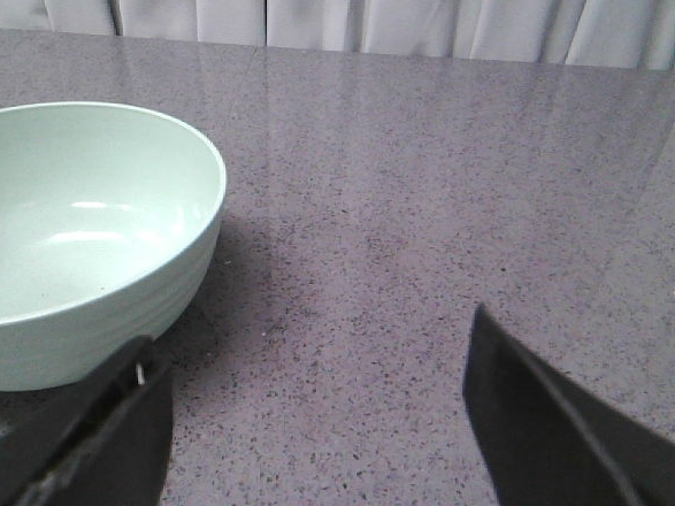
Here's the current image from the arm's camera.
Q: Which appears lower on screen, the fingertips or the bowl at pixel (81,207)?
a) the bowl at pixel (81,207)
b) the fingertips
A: b)
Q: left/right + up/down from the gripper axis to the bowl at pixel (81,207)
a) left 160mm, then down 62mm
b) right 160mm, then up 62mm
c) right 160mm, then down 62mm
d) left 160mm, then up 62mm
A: a)
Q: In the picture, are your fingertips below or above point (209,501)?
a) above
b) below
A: a)
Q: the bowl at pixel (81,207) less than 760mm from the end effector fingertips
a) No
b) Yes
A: b)
